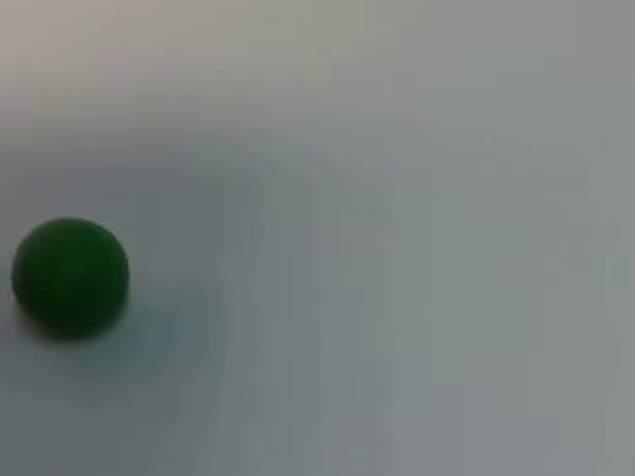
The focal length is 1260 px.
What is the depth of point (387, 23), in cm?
62.8
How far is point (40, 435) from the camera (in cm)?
45.9
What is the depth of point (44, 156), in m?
0.56
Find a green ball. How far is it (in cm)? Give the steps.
Location: (69, 268)
Edge pixels: (70, 218), (70, 338)
Apparent size = 338 − 218 = 120 px
Actual size ≈ 4.5 cm
Depth = focal length × actual size / apparent size = 1260 × 4.5 / 120 = 47.2 cm
